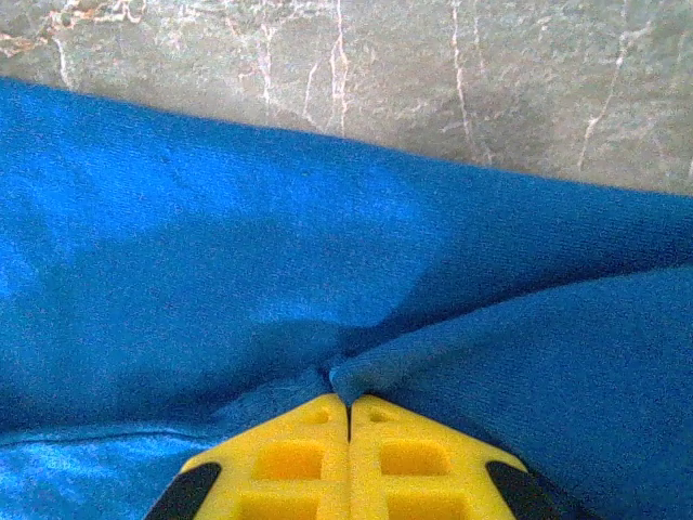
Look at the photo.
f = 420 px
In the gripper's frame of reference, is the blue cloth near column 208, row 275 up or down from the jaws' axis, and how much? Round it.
Up: 0.03 meters.
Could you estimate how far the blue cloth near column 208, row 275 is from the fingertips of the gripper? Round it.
0.04 meters.
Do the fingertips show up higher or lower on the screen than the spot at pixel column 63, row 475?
Higher.
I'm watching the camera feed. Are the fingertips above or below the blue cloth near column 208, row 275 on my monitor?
Below.
